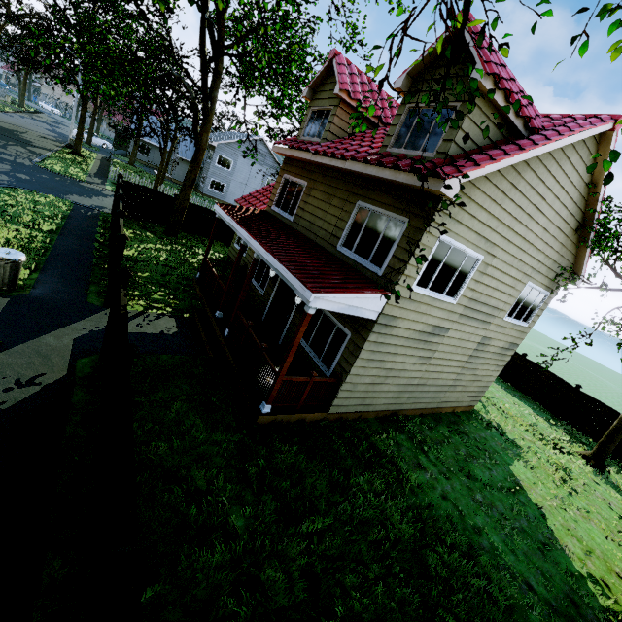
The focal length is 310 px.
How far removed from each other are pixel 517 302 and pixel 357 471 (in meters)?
7.65

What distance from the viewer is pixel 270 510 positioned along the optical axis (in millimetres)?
5250

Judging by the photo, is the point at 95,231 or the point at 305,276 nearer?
the point at 305,276

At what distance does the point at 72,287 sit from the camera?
9352 mm

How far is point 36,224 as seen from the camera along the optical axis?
1205 cm

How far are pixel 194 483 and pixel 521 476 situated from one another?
32.7ft

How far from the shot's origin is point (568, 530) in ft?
27.1

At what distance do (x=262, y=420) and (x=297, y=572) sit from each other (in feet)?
9.86

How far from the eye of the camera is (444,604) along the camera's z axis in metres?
4.97

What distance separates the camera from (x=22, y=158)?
20984 mm

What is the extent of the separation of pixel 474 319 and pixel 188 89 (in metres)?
18.6

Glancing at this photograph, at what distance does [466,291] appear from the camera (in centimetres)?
839

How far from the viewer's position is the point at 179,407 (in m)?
6.71

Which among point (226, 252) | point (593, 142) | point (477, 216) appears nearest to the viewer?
point (477, 216)

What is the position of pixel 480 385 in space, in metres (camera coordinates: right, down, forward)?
(6.52, 2.86, 11.95)

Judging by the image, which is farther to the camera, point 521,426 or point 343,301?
point 521,426

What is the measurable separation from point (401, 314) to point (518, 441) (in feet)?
29.1

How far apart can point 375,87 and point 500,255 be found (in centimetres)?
727

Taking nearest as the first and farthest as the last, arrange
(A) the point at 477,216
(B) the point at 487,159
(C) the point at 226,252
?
(B) the point at 487,159, (A) the point at 477,216, (C) the point at 226,252

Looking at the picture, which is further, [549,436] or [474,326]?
[549,436]

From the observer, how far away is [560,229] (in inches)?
360

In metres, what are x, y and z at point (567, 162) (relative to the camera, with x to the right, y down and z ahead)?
(6.36, -3.68, 7.72)

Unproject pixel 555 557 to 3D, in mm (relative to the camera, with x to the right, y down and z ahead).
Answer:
(5637, 5681, 7172)
